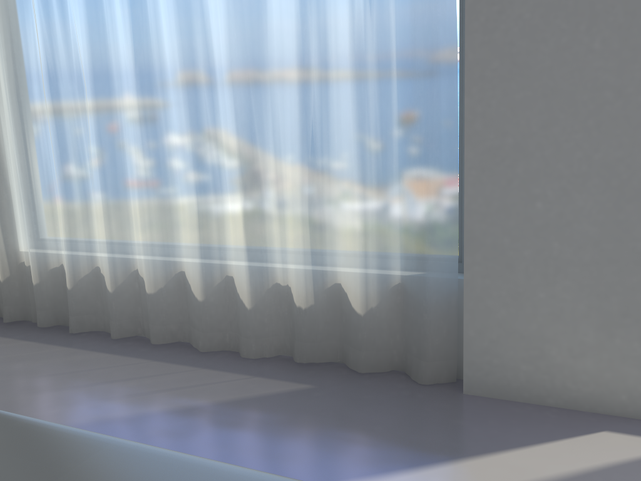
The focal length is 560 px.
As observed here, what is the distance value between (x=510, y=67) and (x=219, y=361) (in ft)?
6.72

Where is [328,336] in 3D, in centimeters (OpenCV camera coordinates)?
(4, 50, 287)

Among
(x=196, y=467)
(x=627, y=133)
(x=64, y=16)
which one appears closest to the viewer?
(x=196, y=467)

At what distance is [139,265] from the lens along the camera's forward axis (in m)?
3.30

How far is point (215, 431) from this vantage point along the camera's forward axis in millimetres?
2298

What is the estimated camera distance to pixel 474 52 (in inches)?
88.4

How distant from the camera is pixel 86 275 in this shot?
3.48 m

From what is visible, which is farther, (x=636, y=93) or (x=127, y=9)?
(x=127, y=9)

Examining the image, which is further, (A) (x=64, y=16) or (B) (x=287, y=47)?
(A) (x=64, y=16)

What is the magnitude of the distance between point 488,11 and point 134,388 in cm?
234

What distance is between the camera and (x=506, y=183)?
2288 mm

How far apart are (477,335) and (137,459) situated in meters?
2.16

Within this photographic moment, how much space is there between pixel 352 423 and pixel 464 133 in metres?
1.39

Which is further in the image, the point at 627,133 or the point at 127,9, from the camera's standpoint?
the point at 127,9

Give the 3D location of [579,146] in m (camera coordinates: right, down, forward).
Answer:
(1.00, -0.36, 2.15)

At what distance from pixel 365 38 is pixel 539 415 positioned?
1.78m

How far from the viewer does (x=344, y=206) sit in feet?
8.85

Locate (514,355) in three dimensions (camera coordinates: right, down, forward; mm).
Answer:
(842, 498, 2405)

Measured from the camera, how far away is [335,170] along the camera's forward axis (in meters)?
2.70

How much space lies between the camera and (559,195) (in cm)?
221

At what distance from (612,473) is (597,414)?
42 cm

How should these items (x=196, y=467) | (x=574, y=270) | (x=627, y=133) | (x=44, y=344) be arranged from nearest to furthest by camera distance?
1. (x=196, y=467)
2. (x=627, y=133)
3. (x=574, y=270)
4. (x=44, y=344)

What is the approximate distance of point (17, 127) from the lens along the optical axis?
3431 millimetres
